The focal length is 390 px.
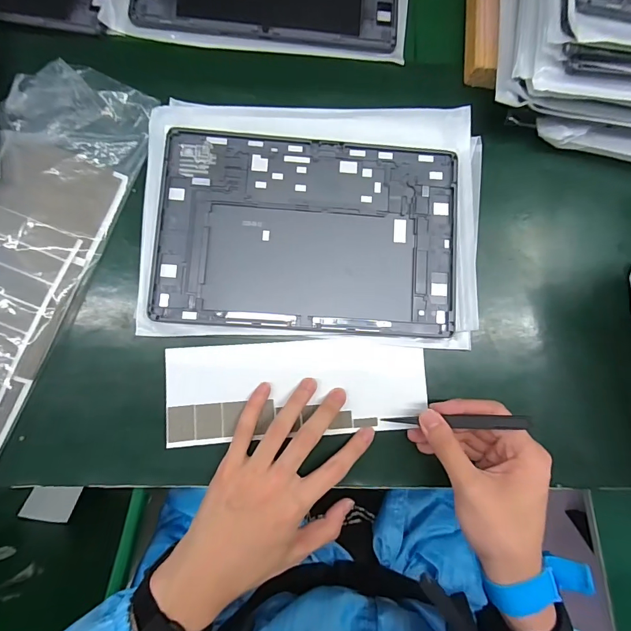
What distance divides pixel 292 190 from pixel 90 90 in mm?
186

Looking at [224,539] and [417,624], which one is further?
[417,624]

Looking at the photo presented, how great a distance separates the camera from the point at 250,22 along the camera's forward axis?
369mm

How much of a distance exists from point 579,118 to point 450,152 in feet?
0.362

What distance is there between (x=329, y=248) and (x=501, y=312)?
166 millimetres

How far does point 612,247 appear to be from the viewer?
0.364 meters

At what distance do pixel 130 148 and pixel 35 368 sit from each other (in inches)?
7.97

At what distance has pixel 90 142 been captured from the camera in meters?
0.334

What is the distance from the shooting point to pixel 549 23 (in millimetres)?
274

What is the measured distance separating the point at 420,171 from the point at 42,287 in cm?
33.5

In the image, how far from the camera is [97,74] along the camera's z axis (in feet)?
1.095

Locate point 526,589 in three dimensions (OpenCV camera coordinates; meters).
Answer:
(0.144, 0.186, 0.269)

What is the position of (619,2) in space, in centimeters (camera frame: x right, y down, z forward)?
(21.7, -22.4, 26.5)

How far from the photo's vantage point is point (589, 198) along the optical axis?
0.364m

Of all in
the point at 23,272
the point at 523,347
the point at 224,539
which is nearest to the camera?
the point at 224,539

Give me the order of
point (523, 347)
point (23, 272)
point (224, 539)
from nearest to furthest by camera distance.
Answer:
1. point (224, 539)
2. point (23, 272)
3. point (523, 347)

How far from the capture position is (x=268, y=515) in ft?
0.951

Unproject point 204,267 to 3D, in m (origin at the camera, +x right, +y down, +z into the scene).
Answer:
(-0.094, -0.041, 0.329)

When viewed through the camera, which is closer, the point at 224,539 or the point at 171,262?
the point at 224,539

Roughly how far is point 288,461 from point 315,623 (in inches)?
5.04

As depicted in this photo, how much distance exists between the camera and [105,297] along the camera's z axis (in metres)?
0.337

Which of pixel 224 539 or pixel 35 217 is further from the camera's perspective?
pixel 35 217

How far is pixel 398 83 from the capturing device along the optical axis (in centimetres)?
37.5
